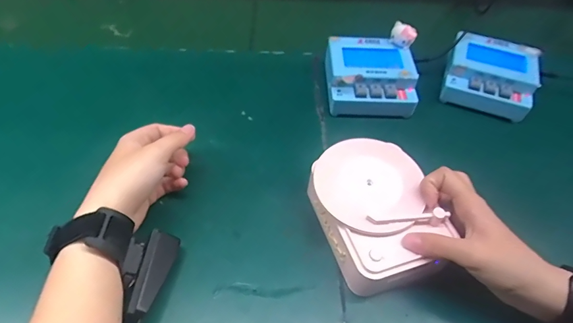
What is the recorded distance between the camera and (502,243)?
0.296m

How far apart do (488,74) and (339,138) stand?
7.64 inches

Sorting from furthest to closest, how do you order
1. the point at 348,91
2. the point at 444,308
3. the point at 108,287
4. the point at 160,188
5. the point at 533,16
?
the point at 533,16 → the point at 348,91 → the point at 160,188 → the point at 444,308 → the point at 108,287

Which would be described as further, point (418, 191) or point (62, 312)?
point (418, 191)

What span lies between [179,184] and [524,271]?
0.298 meters

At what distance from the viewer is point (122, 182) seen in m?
0.306

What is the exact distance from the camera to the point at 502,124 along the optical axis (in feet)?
1.559

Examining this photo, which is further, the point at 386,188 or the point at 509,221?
the point at 509,221

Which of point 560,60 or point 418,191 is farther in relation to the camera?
point 560,60

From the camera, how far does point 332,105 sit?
1.489ft

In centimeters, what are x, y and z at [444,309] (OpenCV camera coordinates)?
(13.7, 12.8, 33.4)

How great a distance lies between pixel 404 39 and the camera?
46.8 cm

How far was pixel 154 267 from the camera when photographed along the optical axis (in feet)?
1.032

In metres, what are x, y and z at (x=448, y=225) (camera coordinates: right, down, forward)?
(0.140, 0.055, 0.332)

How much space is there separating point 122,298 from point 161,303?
0.042 metres

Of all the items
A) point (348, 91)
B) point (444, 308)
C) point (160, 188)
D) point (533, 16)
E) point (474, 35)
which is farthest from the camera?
point (533, 16)

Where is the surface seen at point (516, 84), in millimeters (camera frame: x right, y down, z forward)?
(270, -90, 454)

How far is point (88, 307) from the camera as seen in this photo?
26.7 cm

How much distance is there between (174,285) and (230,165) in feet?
0.444

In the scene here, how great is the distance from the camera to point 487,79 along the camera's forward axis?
46.1cm

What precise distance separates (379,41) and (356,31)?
0.817 ft

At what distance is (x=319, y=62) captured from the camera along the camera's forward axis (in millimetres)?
520

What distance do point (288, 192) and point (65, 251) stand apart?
20.8 cm
